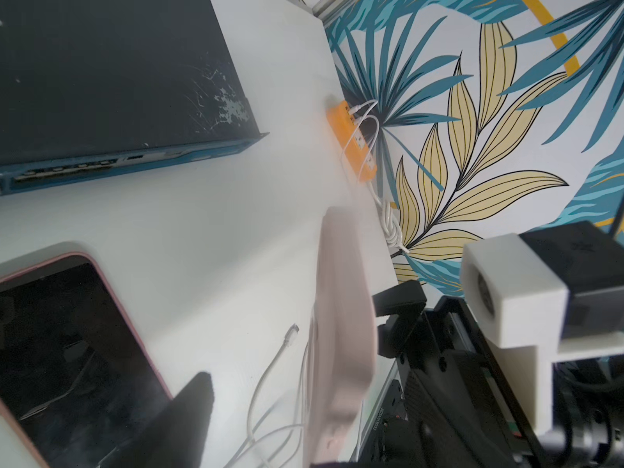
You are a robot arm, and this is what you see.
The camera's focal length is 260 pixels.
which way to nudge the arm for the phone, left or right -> left
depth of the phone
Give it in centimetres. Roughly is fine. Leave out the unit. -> 17
